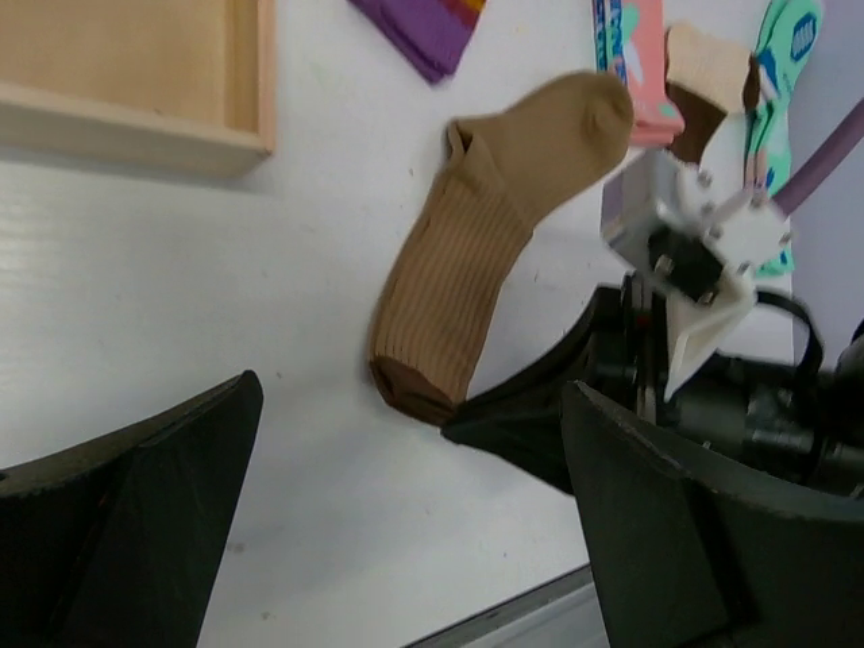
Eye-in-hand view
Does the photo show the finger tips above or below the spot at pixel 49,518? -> above
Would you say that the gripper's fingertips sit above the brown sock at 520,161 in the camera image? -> no
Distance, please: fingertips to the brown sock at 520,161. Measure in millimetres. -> 259
